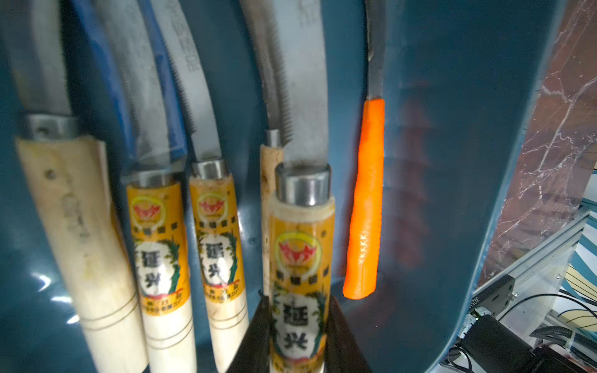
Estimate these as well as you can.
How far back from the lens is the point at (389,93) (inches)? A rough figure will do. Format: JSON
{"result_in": 5}
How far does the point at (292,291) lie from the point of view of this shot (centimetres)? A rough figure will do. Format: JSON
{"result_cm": 7}
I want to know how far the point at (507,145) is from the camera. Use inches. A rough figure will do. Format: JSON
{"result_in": 4}
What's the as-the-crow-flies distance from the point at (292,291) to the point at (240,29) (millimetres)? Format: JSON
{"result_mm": 110}
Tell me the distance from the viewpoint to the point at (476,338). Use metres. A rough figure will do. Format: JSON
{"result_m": 0.29}
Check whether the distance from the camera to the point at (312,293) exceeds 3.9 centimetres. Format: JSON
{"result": true}
